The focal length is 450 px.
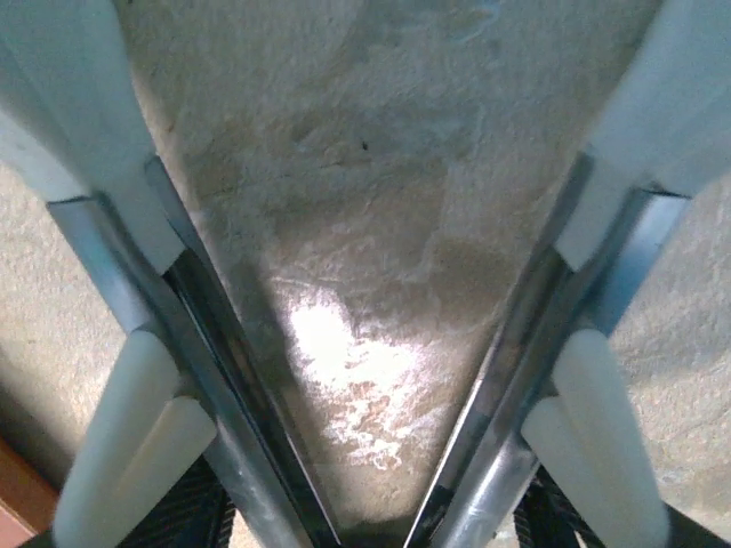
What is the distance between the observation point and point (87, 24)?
0.057m

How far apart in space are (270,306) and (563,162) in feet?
0.181

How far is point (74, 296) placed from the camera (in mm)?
82

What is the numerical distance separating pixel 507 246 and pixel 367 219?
0.024m

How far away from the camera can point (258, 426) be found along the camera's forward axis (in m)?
0.080

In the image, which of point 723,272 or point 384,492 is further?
point 384,492

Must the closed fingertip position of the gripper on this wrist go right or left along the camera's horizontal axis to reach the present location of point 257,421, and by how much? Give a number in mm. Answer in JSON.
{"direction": "left", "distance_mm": 21}

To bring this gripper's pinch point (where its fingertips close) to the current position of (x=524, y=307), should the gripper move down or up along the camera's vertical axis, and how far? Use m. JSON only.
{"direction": "up", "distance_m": 0.026}

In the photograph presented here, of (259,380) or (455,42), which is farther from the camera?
(259,380)

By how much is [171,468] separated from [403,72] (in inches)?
2.50

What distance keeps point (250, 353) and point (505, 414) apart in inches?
1.86

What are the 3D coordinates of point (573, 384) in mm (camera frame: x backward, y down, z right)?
(-63, 16, 29)

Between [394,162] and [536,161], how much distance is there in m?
0.022

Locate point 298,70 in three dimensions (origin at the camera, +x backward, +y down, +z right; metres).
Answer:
(-0.063, -0.028, -0.009)

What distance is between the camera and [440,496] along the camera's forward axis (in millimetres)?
100

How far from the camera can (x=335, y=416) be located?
0.095 meters

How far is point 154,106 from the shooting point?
66 mm

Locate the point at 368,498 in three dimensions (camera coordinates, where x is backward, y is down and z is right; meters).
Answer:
(-0.107, 0.055, 0.001)

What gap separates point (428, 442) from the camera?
98 mm

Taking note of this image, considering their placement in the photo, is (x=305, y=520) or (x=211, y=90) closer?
(x=211, y=90)

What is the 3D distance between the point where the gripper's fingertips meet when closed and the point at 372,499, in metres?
0.026

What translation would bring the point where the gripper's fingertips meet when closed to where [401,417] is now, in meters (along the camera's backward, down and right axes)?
(0.001, -0.002, 0.006)

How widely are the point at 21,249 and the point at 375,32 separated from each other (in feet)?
0.230

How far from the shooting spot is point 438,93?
0.064 meters

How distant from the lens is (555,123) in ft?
0.216
